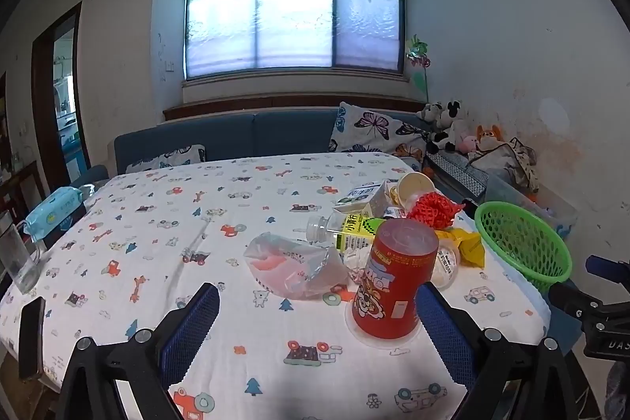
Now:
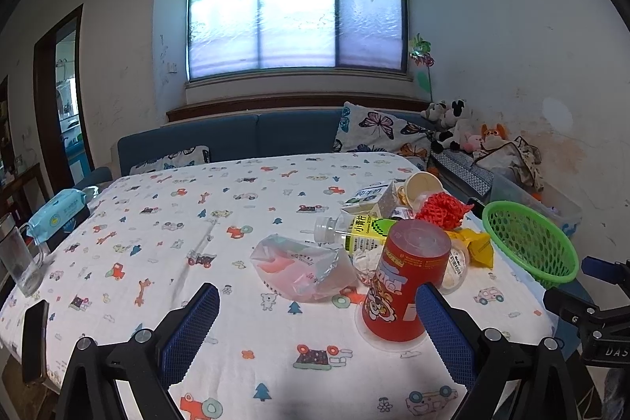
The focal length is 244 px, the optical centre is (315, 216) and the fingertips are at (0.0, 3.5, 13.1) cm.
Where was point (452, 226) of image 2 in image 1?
[443, 225]
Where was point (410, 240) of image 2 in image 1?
[398, 239]
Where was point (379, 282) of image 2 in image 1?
[367, 280]
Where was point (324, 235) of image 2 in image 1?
[315, 234]
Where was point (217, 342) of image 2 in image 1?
[210, 338]
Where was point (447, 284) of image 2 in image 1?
[437, 283]
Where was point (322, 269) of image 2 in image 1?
[313, 267]
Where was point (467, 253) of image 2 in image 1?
[457, 253]
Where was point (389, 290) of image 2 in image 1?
[377, 287]
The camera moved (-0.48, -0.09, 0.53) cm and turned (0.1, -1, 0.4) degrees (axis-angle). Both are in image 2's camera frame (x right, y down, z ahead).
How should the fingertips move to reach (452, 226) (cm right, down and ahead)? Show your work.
Match in image 1: (443, 225)
Lens distortion: too large to triangulate
Depth by eye ≈ 31.1 cm
Right of the camera ≈ 19.7 cm
Down from the camera ≈ 1.4 cm
From the fingertips = (right, down, depth) - fingertips = (19.7, 1.4, 31.1) - (0.0, 3.5, 13.1) = (19.7, -2.1, 18.0) cm
Between the fingers? no
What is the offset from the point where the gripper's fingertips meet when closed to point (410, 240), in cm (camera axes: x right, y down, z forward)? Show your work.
Match in image 1: (398, 239)
Lens distortion: small
Without the rotation = (398, 239) rotated by (-0.1, 1, -0.4) degrees = (403, 239)
Parallax in x = 403 - 410 = -7 px, too small to triangulate
Depth by eye ≈ 18.5 cm
Right of the camera ≈ 7.6 cm
Down from the camera ≈ 1.9 cm
From the fingertips = (right, down, depth) - fingertips = (7.6, 1.9, 18.5) - (0.0, 3.5, 13.1) = (7.6, -1.6, 5.4) cm
Between the fingers? no
